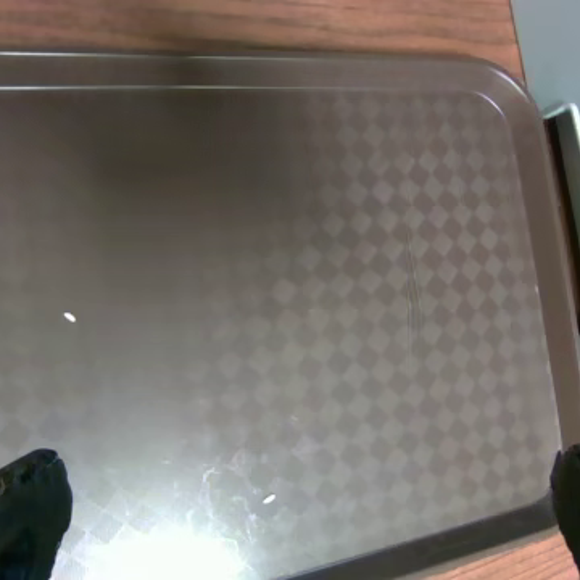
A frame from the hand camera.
> depth from camera for the brown tray at [186, 268]
(Unit: cm) Number only.
27.8
> how far left or right do the fingers have to go to be in line with the brown tray at [186, 268]
(Unit: cm)
6.4 left
